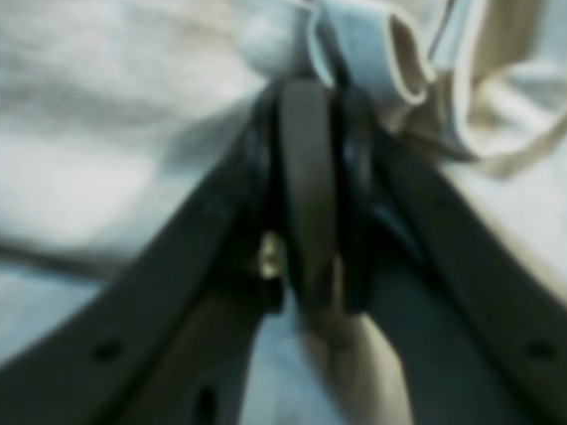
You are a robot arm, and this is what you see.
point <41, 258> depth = 4.8 inches.
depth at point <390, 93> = 4.1 inches.
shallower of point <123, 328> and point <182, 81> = Point <123, 328>.
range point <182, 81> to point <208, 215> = 1.7 inches.
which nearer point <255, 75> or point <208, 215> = Point <208, 215>.
